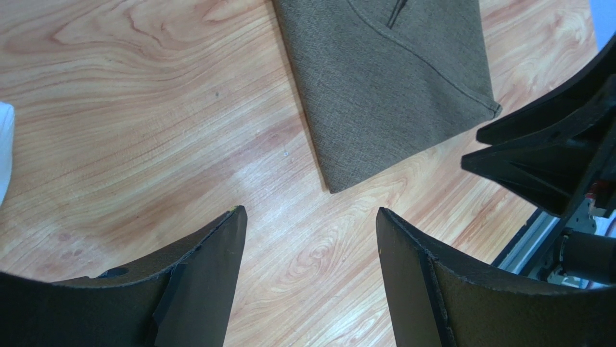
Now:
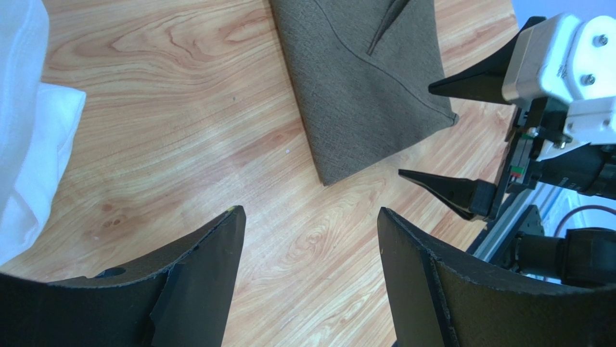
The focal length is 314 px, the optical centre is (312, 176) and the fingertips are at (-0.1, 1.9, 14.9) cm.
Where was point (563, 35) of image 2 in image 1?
out of view
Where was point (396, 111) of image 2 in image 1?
[424, 101]
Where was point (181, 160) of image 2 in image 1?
[154, 174]
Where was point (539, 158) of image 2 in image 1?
out of view
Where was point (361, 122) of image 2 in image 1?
[380, 116]
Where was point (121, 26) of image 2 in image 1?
[65, 11]
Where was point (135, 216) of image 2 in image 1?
[100, 244]
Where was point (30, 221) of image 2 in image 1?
out of view
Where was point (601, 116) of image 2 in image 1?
out of view
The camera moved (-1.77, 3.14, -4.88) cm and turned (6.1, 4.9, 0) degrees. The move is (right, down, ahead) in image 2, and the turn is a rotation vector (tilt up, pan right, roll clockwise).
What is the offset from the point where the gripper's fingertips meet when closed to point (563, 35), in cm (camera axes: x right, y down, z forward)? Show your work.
Match in image 1: out of view, so can't triangulate
Depth ≈ 17.5 cm
Right of the camera ≈ 14.2 cm
Down from the camera ≈ -8.0 cm
From the fingertips = (right, down, depth) - fingertips = (14.2, -8.0, 17.5) - (-0.1, 1.9, 14.9) = (14.3, -9.9, 2.6) cm
Between the fingers? no
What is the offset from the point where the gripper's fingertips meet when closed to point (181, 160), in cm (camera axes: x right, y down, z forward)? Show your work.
Match in image 1: (154, 174)
Lens distortion: small
Without the rotation = (154, 174) rotated by (-6.1, -4.9, 0) degrees = (118, 208)
Shift in x = 118 - 181 = -63 px
Pixels from centre = 118 - 312 = -194 px
Depth = (focal length × move right - pixels from centre × move ahead) / shift = (314 × (-1.77) - (-194) × (-4.88)) / (-63) = (-555.78 - 946.72) / (-63) = -1502.5 / (-63) = 23.8 cm
Right of the camera = (x - centre x) × depth / focal length = (181 - 312) × 23.8 / 314 = -9.9 cm
Down from the camera = (y - centre y) × depth / focal length = (160 - 176) × 23.8 / 314 = -1.2 cm
From the fingertips = (right, down, depth) - fingertips = (-9.9, -1.2, 23.8) - (-0.1, 1.9, 14.9) = (-9.8, -3.1, 8.9) cm
Between the fingers? no
